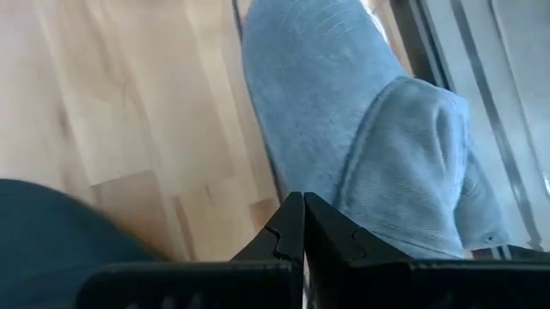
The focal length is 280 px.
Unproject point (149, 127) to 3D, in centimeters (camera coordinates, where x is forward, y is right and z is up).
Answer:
(18.6, -8.7, 1.8)

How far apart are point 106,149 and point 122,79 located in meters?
0.048

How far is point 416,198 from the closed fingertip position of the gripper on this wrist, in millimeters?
44

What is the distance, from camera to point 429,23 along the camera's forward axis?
259 mm

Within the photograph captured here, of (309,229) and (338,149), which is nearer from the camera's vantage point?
(309,229)

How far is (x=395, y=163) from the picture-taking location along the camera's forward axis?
0.382 feet

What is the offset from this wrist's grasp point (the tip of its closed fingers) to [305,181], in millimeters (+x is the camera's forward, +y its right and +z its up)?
(11, 0, 7)

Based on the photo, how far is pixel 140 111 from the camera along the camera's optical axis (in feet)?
0.609

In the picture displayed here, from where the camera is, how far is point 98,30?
0.184 metres

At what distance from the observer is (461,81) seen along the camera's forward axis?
0.265 meters

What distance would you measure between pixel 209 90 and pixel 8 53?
11.9 centimetres

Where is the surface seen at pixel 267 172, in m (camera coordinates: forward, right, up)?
(0.206, -0.010, -0.013)

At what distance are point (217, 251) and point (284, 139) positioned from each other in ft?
0.354

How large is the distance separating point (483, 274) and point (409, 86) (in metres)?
0.110

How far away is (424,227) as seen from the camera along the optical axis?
0.109 meters

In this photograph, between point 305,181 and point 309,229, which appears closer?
point 309,229

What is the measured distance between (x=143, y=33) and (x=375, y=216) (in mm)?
190

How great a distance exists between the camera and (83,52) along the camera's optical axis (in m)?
0.180

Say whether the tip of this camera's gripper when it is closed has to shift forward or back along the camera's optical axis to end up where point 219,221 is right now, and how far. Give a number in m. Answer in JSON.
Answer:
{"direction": "forward", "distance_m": 0.083}

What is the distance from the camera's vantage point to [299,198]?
9.7 cm

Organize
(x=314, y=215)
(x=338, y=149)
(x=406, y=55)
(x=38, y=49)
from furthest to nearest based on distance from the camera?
(x=406, y=55)
(x=38, y=49)
(x=338, y=149)
(x=314, y=215)

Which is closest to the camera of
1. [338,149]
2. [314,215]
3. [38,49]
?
[314,215]

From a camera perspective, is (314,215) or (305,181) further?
(305,181)

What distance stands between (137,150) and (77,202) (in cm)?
4.6

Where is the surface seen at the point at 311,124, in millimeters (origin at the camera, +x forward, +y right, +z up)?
(122, 13, 13)

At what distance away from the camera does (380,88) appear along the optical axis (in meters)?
0.128

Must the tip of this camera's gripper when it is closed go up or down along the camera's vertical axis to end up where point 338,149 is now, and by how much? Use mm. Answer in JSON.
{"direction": "up", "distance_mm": 21}
